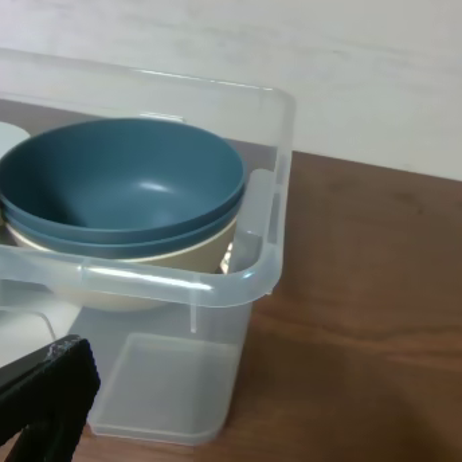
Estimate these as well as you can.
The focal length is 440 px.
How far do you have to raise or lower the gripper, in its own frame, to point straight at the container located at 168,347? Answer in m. 0.128 m down
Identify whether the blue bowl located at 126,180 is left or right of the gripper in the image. left
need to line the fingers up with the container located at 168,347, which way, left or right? left
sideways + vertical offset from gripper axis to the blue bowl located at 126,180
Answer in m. 0.147 m left, 0.053 m down
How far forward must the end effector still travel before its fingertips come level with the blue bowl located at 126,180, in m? about 0.278 m
